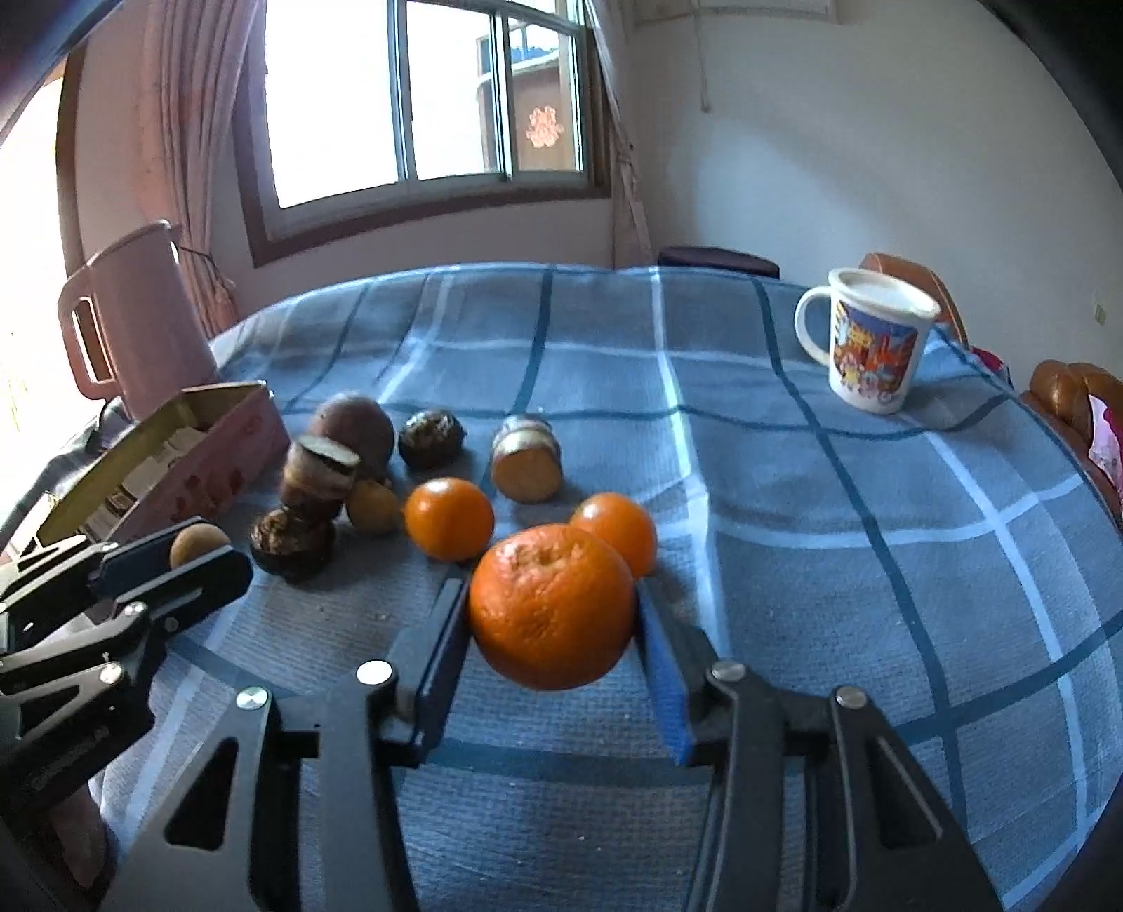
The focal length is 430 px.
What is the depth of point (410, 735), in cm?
6.4
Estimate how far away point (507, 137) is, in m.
1.405
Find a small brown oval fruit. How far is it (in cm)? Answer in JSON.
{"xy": [372, 504], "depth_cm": 18.7}
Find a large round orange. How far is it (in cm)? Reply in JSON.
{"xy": [552, 596], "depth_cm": 9.9}
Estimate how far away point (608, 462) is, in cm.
22.9
